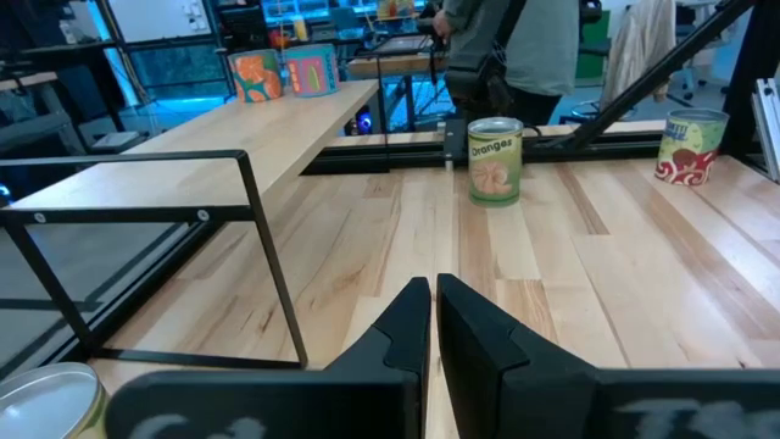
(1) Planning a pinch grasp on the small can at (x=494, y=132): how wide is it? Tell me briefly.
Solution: Something like 6.3 cm.
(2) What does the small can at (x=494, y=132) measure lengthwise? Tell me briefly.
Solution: 10.8 cm.
